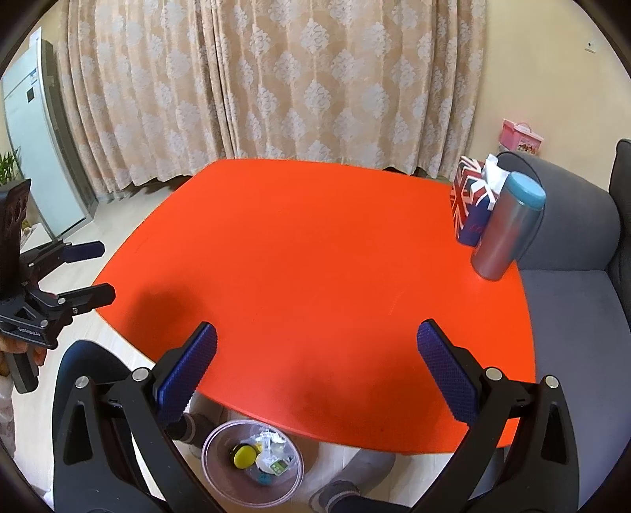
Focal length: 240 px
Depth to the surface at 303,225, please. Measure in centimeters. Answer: 40.1 cm
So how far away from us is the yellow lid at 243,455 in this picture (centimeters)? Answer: 42.6 cm
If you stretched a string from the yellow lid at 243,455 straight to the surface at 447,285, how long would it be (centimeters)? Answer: 59.0 cm
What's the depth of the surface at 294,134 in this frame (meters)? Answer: 1.186 m
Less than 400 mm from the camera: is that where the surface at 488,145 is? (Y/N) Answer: N
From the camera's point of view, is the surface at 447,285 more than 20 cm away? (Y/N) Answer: Y
